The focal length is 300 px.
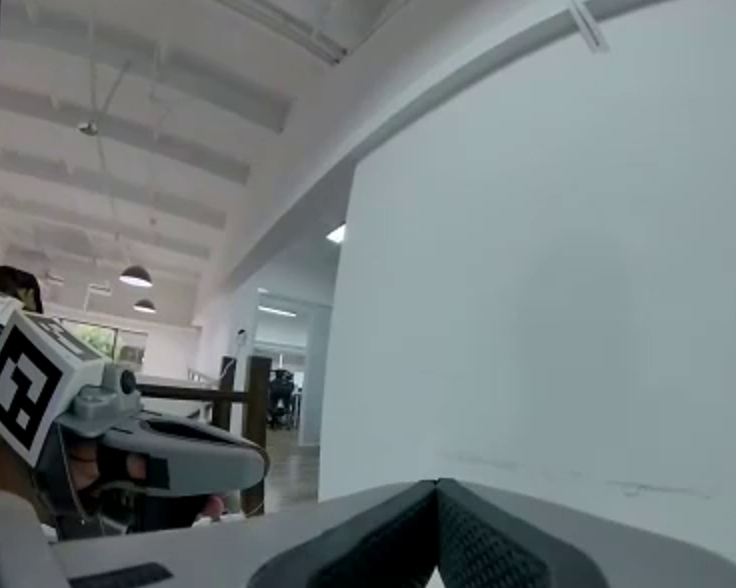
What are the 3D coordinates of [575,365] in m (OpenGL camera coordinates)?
(0.351, -0.117, -0.426)

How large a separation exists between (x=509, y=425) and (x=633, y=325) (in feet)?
0.97

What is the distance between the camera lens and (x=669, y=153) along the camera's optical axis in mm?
357

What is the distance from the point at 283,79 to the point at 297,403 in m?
4.97

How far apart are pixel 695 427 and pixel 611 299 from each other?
24.8 centimetres

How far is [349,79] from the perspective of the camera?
1805mm

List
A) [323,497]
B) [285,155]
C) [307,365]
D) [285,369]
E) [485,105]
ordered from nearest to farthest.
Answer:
1. [485,105]
2. [323,497]
3. [285,155]
4. [307,365]
5. [285,369]

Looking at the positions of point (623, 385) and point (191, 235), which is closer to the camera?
point (623, 385)

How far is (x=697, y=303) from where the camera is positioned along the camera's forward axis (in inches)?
11.18

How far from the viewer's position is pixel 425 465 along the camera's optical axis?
0.64 meters

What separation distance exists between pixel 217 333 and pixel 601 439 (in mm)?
5438

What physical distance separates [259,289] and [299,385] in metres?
2.01

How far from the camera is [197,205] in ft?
16.76

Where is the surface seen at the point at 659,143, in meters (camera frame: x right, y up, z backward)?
(0.516, 0.309, -0.375)

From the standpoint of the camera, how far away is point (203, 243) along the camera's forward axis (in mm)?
6038

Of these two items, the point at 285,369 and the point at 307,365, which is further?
the point at 285,369

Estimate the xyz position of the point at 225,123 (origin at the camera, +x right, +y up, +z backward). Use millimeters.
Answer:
(-1751, 2030, -3383)

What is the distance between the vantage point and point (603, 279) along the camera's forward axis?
0.42 meters

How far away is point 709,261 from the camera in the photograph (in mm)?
279

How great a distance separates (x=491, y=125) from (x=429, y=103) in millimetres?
357

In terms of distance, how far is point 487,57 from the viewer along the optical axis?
78.2cm

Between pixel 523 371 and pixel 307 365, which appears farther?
pixel 307 365

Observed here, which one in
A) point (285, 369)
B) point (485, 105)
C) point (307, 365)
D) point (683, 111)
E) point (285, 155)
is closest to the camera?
point (683, 111)
